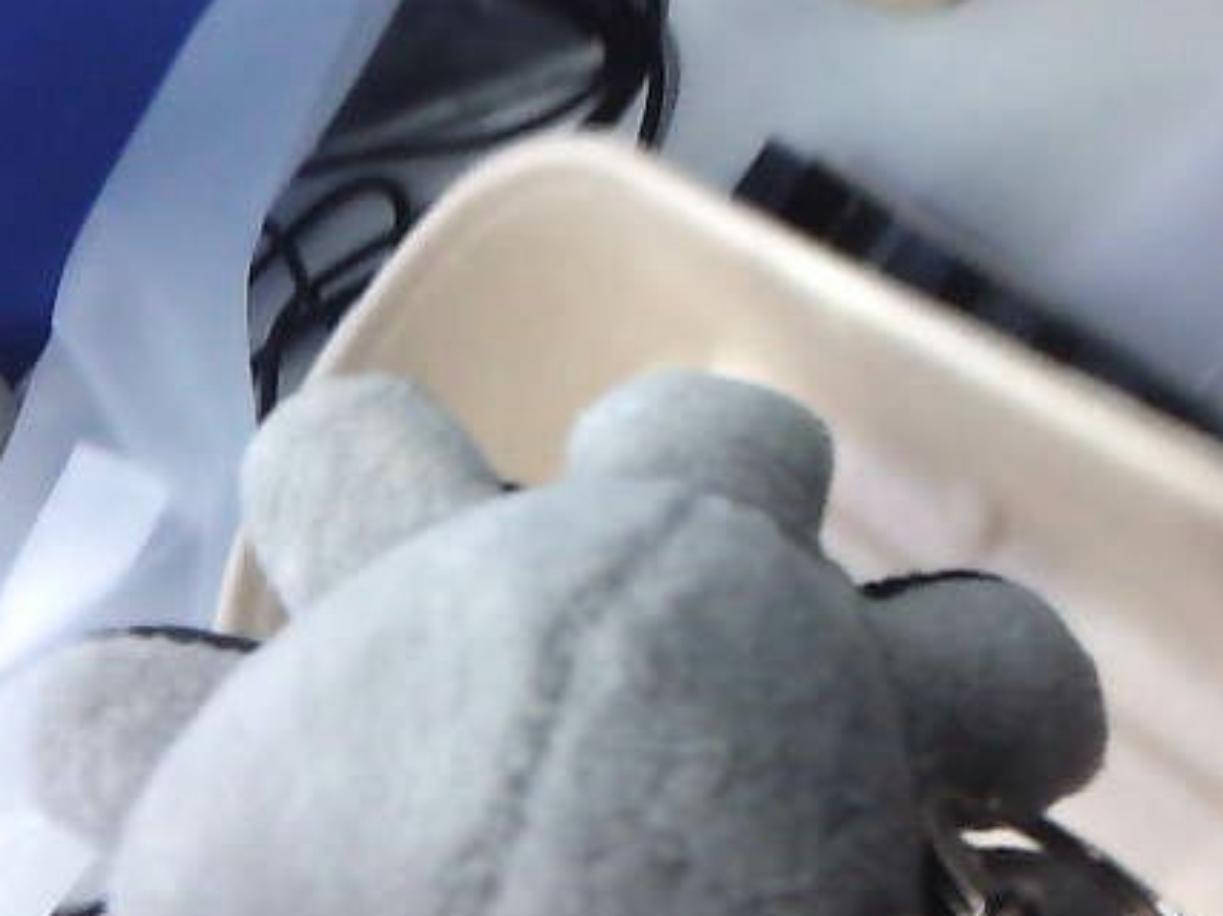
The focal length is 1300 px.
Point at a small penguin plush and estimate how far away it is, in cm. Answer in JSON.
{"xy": [581, 725], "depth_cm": 7.2}
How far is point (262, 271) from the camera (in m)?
0.367
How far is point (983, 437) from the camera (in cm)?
15.7
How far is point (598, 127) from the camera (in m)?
0.334
